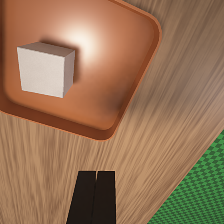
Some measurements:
what's the real distance the tray seen at x=98, y=64 to the cube seen at x=46, y=69
Report lengths in centimeters. Number only.

5.8

quick q: the tray seen at x=98, y=64 under 40 centimetres from the cam?

yes

Checking: how far is the point at x=201, y=48 from the point at x=192, y=72 in centimeters? Number only.

2.6

Depth to the point at x=201, y=48, please. Report lengths in centimeters. Number only.

15.9

Determine the distance from the point at x=53, y=88 to the point at x=134, y=60. Report lengths in centimeters. Number only.

9.0

From the point at x=191, y=135, how far is the point at x=152, y=164 in centimeters? Number only.

8.0

camera to the cube seen at x=46, y=69 distance pls
Report lengths in centimeters. Number only.

13.1

